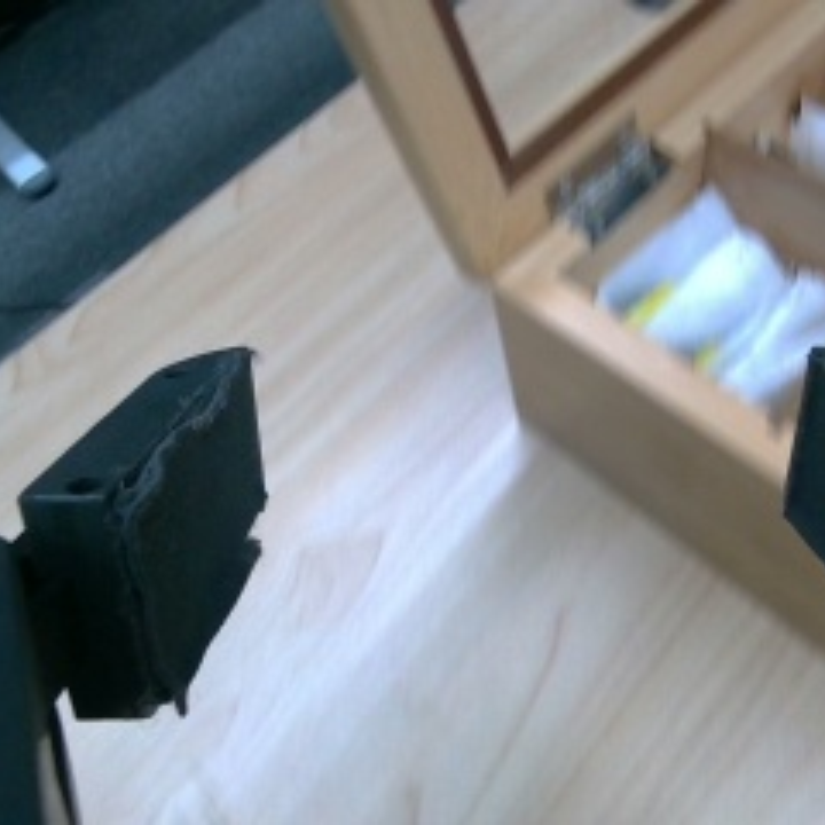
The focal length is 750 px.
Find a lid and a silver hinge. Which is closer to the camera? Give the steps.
Lid: pixel (507, 80), depth ≈ 35.4 cm
Silver hinge: pixel (599, 194), depth ≈ 20.8 cm
Compare the depths: 20.8 < 35.4
Closer: silver hinge
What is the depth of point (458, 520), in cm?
24.5
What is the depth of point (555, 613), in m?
0.225
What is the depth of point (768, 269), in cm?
21.8
